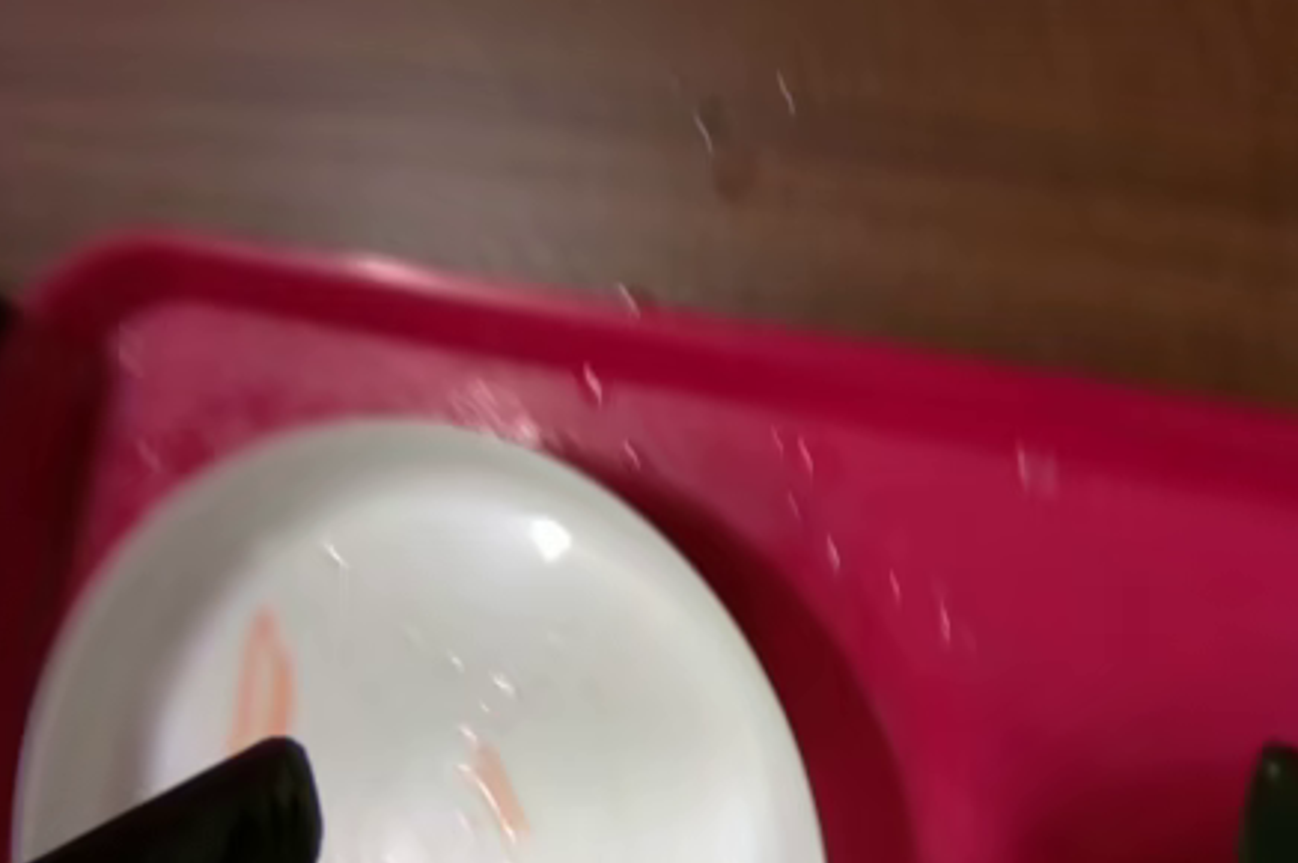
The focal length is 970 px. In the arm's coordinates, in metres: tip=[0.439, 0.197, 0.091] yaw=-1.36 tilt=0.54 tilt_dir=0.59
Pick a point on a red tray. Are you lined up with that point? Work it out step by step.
Red tray: at (1266, 644)
Going straight down, the gripper lands at: (884, 644)
Gap right in the image ~ 0.069 m
Gap up in the image ~ 0.003 m
Image right, in the arm's axes = (cos(yaw), sin(yaw)) = (cos(-1.36), sin(-1.36)) = (0.209, -0.978)
Image up, in the arm's axes = (-sin(yaw), cos(yaw)) = (0.978, 0.209)
Move = gap right * image right + gap up * image up = 0.069 * (0.209, -0.978) + 0.003 * (0.978, 0.209) = (0.017, -0.067) m
New position = tip + move = (0.439, 0.197) + (0.017, -0.067) = (0.456, 0.130) m
Length of the move = sqrt(0.017**2 + (-0.067)**2) = 0.069 m
Lined up (within 0.02 m)? 0.069 >= 0.02, so no
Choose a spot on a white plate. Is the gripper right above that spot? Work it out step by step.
White plate: at (430, 706)
Going straight down, the gripper lands at: (884, 644)
Gap right in the image ~ -0.100 m
Gap up in the image ~ -0.018 m
Image right, in the arm's axes = (cos(yaw), sin(yaw)) = (cos(-1.36), sin(-1.36)) = (0.209, -0.978)
Image up, in the arm's axes = (-sin(yaw), cos(yaw)) = (0.978, 0.209)
Move = gap right * image right + gap up * image up = -0.100 * (0.209, -0.978) + (-0.018) * (0.978, 0.209) = (-0.039, 0.094) m
New position = tip + move = (0.439, 0.197) + (-0.039, 0.094) = (0.400, 0.291) m
Length of the move = sqrt((-0.039)**2 + 0.094**2) = 0.102 m
Lined up (within 0.02 m)? 0.102 >= 0.02, so no
